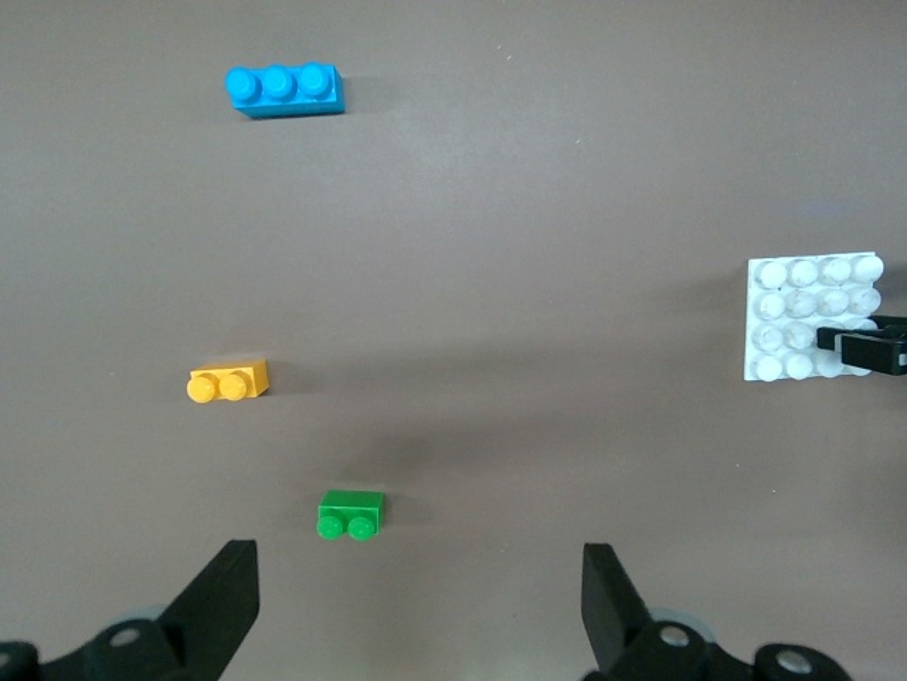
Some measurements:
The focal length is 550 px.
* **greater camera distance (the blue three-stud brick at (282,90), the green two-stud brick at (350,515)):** green two-stud brick
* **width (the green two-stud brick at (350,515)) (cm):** 6.5
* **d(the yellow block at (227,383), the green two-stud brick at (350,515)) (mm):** 180
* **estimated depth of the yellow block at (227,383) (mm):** 526
